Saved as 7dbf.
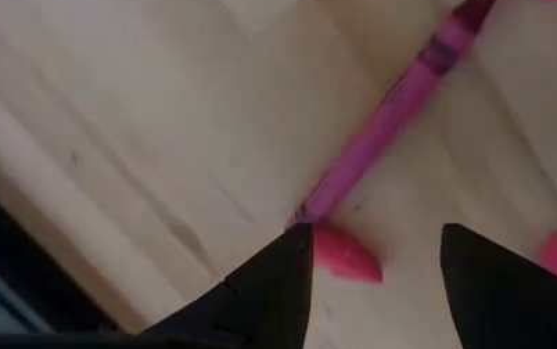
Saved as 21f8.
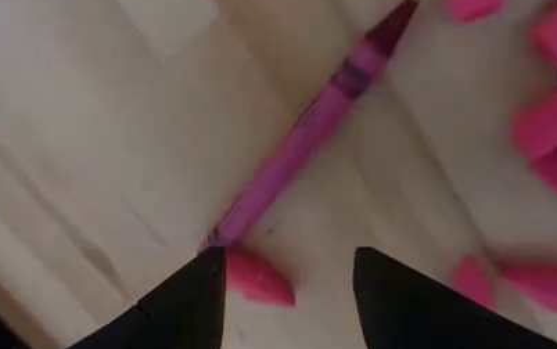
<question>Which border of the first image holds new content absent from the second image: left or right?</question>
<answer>Left.</answer>
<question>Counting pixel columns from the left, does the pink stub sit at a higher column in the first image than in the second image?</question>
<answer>Yes.</answer>
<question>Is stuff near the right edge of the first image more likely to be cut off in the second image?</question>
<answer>No.</answer>
